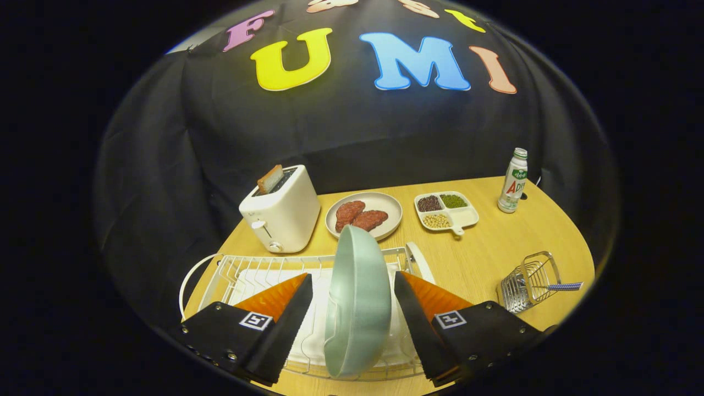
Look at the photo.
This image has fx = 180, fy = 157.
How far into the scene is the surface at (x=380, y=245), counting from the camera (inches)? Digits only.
16.0
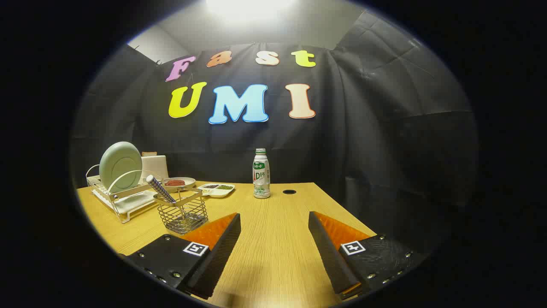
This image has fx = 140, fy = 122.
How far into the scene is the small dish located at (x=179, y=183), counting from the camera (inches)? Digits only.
22.5
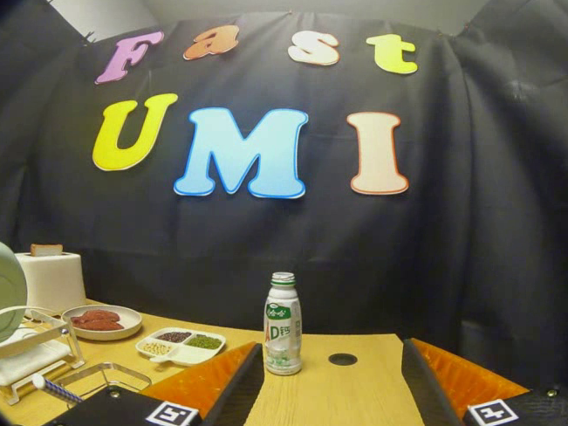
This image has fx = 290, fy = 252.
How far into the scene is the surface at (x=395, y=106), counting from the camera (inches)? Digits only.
31.3
